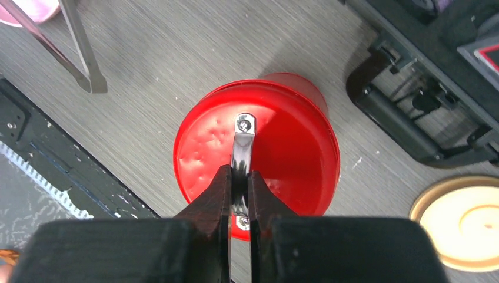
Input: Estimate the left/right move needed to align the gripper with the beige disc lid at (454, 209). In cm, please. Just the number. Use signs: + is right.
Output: +22.6
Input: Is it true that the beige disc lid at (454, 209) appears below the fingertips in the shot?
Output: yes
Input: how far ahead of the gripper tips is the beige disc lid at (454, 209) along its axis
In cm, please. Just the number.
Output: 3.7
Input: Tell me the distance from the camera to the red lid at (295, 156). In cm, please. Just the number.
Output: 14.0
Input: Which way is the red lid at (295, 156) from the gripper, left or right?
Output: right
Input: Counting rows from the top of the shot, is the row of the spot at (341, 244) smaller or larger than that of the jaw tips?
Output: larger
